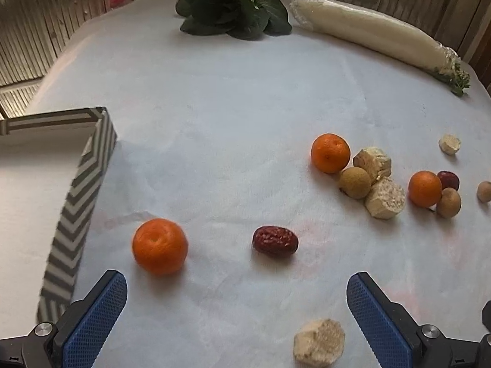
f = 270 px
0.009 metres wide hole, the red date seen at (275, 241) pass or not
No

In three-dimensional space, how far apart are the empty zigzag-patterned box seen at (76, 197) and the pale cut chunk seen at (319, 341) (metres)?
Approximately 0.169 metres

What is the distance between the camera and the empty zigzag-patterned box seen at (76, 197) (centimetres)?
Approximately 14.9 centimetres

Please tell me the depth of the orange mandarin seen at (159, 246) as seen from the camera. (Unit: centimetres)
Approximately 14.0 centimetres

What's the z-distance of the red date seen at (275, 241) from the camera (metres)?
Approximately 0.160 metres

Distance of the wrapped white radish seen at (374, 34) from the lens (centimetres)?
Approximately 31.1 centimetres

